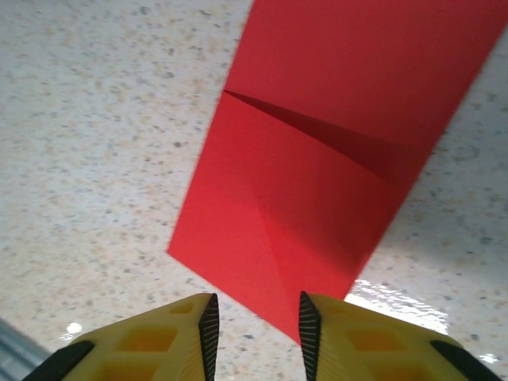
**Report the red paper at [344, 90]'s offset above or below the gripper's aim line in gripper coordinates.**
5.3 centimeters up.

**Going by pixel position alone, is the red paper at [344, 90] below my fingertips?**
Nope.

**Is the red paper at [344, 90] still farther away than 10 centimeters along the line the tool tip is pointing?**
Nope.

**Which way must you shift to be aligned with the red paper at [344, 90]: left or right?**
right

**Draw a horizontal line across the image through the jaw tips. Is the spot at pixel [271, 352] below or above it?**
Below.

